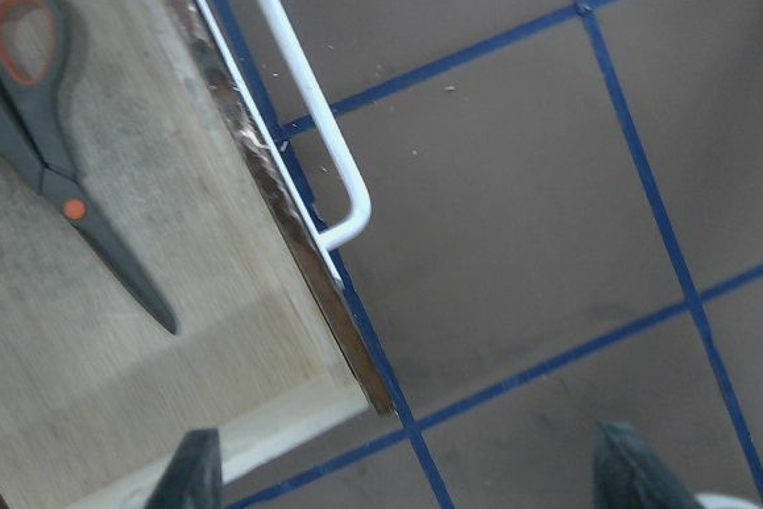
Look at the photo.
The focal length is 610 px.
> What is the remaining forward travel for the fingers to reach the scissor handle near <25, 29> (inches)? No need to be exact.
The scissor handle near <25, 29> is 6 inches ahead.
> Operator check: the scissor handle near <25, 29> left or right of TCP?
Pretty sure it's left.
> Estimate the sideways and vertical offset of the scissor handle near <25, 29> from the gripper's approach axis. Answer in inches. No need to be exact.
It's 7 inches to the left and 5 inches up.
